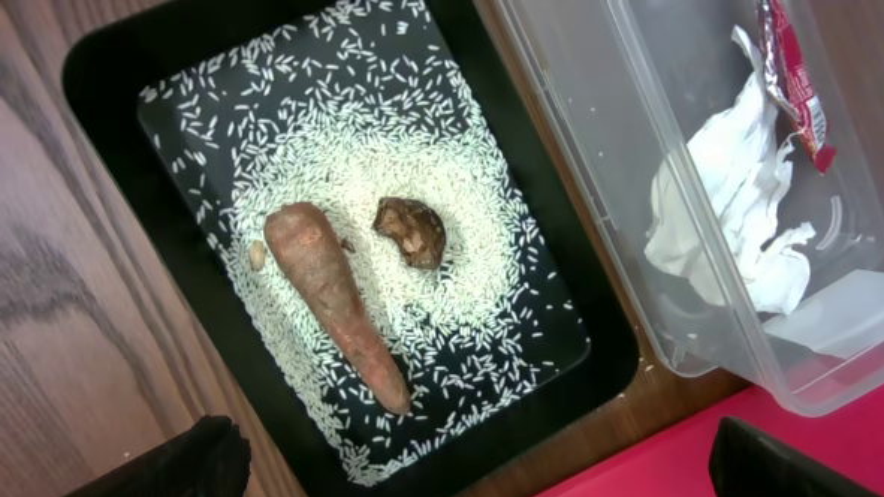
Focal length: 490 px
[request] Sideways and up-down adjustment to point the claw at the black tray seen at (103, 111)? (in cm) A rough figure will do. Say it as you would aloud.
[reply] Left by eighteen centimetres / up by four centimetres
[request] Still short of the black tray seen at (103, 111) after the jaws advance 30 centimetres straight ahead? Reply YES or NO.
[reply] NO
